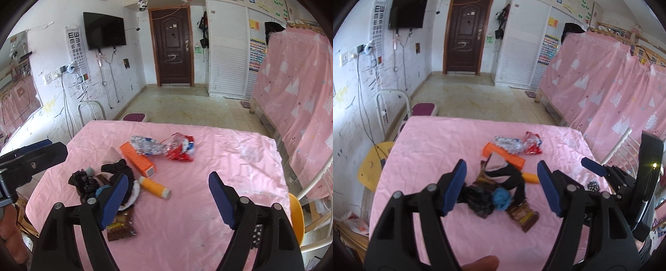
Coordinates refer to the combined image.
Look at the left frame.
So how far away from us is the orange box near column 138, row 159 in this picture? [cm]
Approximately 22.4 centimeters.
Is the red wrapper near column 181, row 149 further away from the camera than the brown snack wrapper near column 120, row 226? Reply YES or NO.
YES.
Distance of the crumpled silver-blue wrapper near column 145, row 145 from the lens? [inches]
Approximately 8.6 inches.
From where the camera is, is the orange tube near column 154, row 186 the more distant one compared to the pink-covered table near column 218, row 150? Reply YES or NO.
NO.
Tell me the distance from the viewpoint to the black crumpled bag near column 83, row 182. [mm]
Approximately 169 millimeters.
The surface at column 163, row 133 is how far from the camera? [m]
Approximately 0.309 meters.
